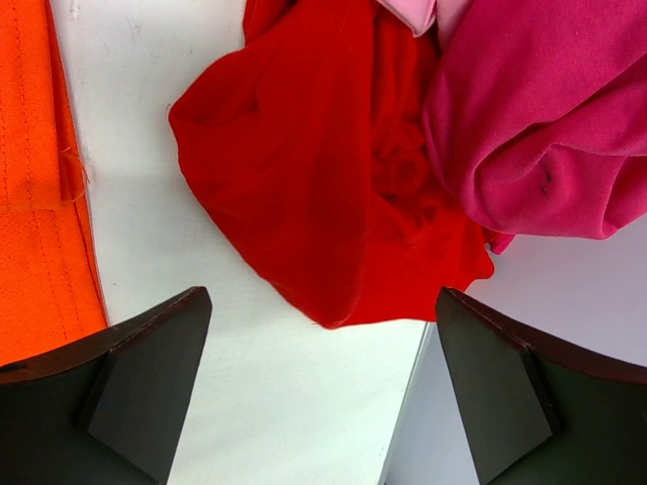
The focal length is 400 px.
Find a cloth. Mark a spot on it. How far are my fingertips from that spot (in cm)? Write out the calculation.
Where the fingertips would meet: at (320, 296), depth ≈ 14.9 cm
Cloth: at (297, 130), depth ≈ 16.4 cm
Ahead = object depth − fingertip depth = 16.4 − 14.9 = 1.5 cm
Right of the fingertips ≈ -0.9 cm
Down from the fingertips ≈ -6.6 cm
Total distance = √(ahead² + right² + down²) = √(1.5² + (-0.9)² + (-6.6)²) = 6.8 cm
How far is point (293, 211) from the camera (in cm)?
18.9
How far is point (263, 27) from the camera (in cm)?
17.6
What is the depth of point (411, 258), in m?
0.293
